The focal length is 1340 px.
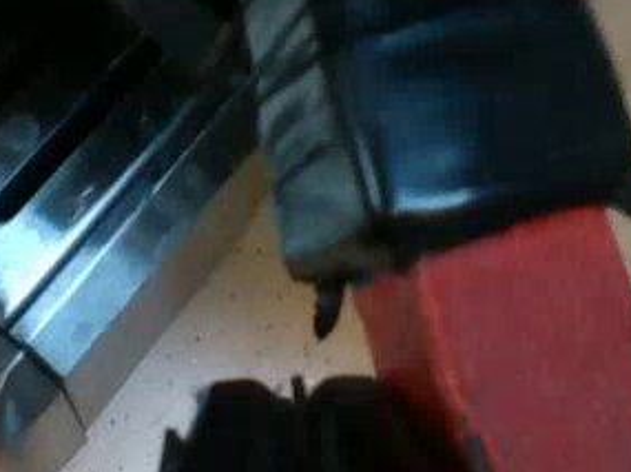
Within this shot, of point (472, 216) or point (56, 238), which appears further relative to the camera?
point (56, 238)

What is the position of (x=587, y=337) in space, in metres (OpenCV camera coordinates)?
(0.020, 0.008, 0.102)

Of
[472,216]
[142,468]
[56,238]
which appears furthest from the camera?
[142,468]

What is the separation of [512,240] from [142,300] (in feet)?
0.511

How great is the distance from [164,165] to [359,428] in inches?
5.83

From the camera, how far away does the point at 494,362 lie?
99mm

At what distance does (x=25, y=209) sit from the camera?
23.5 centimetres

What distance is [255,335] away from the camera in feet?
0.980

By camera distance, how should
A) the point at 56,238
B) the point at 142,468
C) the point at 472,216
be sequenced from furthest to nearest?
the point at 142,468, the point at 56,238, the point at 472,216

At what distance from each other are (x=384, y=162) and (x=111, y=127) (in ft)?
0.505

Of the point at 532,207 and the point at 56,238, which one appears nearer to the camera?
the point at 532,207

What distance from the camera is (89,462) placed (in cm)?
28.2

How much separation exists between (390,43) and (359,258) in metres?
0.016

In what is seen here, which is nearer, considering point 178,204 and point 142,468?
point 178,204

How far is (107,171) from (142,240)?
14mm

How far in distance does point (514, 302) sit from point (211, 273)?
0.194 meters

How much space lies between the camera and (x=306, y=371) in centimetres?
30.1

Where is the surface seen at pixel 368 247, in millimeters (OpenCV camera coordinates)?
(4, 1, 98)

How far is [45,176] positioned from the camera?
0.238m

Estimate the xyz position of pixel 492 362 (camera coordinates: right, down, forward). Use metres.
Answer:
(0.013, 0.009, 0.099)

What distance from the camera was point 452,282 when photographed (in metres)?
0.099

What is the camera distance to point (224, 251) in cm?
29.0

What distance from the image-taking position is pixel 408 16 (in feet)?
0.326
